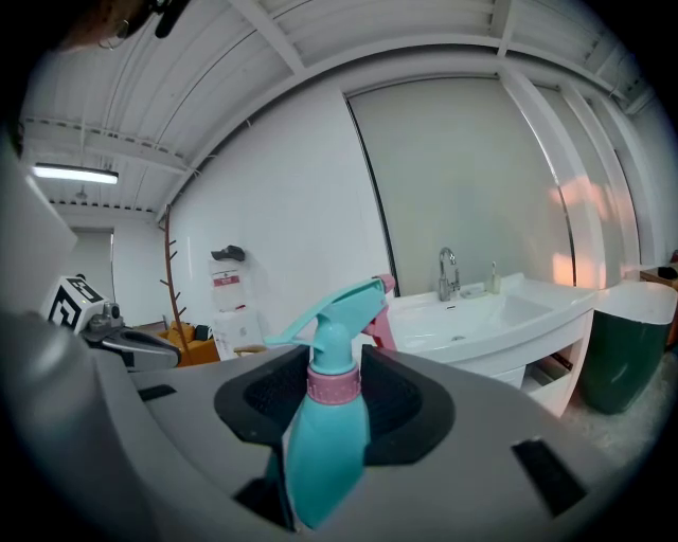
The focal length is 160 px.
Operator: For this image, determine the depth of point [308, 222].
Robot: Approx. 102.0 cm
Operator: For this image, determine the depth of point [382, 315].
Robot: Approx. 11.5 cm
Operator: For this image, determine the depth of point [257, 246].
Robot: Approx. 118.1 cm
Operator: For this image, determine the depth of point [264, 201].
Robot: Approx. 115.8 cm
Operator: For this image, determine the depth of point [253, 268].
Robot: Approx. 120.2 cm
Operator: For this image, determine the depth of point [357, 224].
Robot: Approx. 91.3 cm
